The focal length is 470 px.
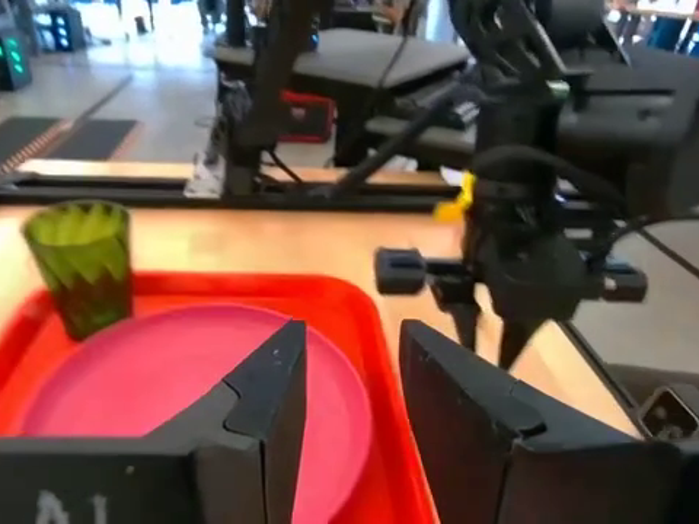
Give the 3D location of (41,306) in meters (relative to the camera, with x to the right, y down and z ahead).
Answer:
(-0.305, 0.044, 0.439)

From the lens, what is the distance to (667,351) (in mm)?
1876

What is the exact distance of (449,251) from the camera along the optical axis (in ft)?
2.14

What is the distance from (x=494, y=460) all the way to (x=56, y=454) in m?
0.05

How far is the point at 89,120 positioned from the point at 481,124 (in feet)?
12.94

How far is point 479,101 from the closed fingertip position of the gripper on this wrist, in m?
0.24

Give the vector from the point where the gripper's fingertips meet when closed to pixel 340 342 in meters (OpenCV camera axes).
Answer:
(-0.011, 0.059, 0.352)

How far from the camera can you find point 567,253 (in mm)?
289

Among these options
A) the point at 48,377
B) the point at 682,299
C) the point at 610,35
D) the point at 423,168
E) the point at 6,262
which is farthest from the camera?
the point at 682,299

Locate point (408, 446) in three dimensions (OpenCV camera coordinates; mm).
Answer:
(42, 134, 345)

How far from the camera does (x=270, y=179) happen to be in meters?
0.72

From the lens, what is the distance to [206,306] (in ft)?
1.43

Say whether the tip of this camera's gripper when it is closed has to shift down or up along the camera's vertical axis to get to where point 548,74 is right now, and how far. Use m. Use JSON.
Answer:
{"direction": "up", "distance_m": 0.122}

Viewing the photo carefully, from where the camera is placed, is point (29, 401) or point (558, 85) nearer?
point (558, 85)

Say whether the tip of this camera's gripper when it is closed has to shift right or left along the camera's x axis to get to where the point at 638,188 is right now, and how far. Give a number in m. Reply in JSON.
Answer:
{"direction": "right", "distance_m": 0.144}

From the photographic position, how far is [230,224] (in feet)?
2.13

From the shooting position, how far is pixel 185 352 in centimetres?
41.5

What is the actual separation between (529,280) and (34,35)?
6.03m

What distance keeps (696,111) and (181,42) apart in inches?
243.41

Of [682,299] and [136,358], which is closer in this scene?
[136,358]

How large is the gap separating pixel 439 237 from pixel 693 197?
1.399ft

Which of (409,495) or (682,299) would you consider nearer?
(409,495)

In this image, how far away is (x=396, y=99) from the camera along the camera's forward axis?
93.7 cm

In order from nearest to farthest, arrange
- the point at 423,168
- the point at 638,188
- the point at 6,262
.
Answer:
the point at 638,188 < the point at 6,262 < the point at 423,168

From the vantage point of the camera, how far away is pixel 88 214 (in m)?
0.43

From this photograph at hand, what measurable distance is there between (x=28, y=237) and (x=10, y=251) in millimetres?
234

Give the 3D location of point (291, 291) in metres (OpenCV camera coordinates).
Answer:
(-0.065, 0.033, 0.518)
